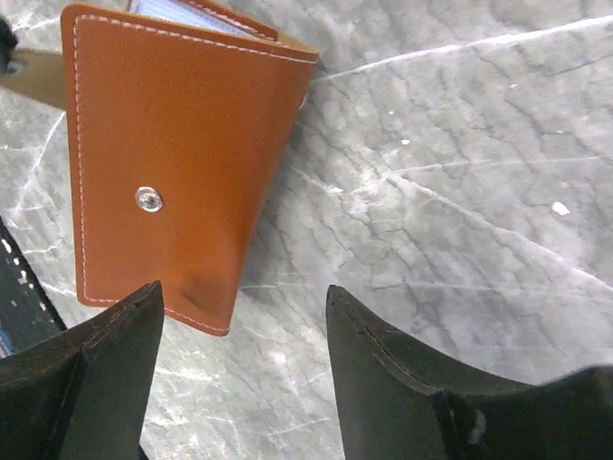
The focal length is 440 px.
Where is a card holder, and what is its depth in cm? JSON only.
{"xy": [187, 80], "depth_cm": 11.7}
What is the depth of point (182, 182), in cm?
13.4
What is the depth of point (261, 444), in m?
0.217
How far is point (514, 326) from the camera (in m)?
0.142
